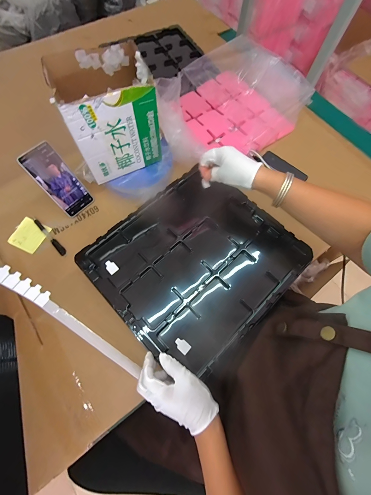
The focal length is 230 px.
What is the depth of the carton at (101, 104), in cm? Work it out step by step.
Edge pixels: (79, 49), (114, 180)
Physical size across the view ≈ 30.4 cm
Apparent size = sqrt((114 - 79)^2 + (180 - 49)^2) = 136 px
Depth = focal length * physical size / apparent size = 230 * 30.4 / 136 = 51.4 cm
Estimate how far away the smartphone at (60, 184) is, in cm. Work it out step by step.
Edge pixels: (29, 149), (83, 209)
Physical size across the view ≈ 18.9 cm
Apparent size = sqrt((83 - 29)^2 + (209 - 149)^2) = 81 px
Depth = focal length * physical size / apparent size = 230 * 18.9 / 81 = 53.7 cm
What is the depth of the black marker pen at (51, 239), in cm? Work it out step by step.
Edge pixels: (34, 219), (65, 255)
Physical size across the view ≈ 11.6 cm
Apparent size = sqrt((65 - 34)^2 + (255 - 219)^2) = 48 px
Depth = focal length * physical size / apparent size = 230 * 11.6 / 48 = 55.6 cm
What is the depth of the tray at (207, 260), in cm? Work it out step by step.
Edge pixels: (264, 210), (137, 338)
Physical size across the view ≈ 36.9 cm
Apparent size = sqrt((264 - 137)^2 + (338 - 210)^2) = 180 px
Depth = focal length * physical size / apparent size = 230 * 36.9 / 180 = 47.1 cm
